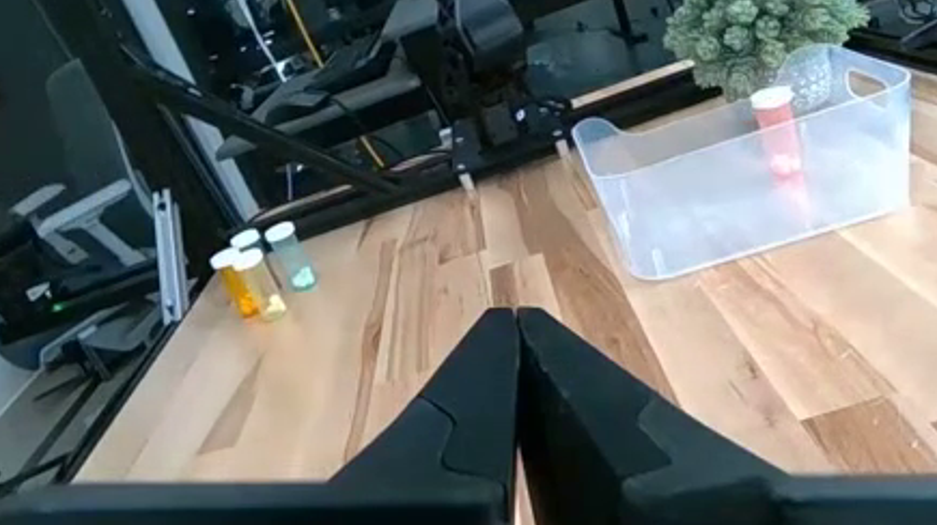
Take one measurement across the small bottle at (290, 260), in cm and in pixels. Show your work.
True span ≈ 6.4 cm
Edge pixels: (276, 224), (302, 288)
Span in the image = √((302 - 276)² + (288 - 224)²) = 69 px
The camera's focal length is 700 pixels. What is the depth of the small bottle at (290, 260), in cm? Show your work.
Depth = focal length · true span / span in the image = 700 · 6.4 / 69 = 64.9 cm
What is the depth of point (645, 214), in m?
0.42
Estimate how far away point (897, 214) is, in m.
0.42
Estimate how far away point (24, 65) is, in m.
2.72
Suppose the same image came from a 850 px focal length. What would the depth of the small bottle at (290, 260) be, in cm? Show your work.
Depth = focal length · true span / span in the image = 850 · 6.4 / 69 = 78.8 cm
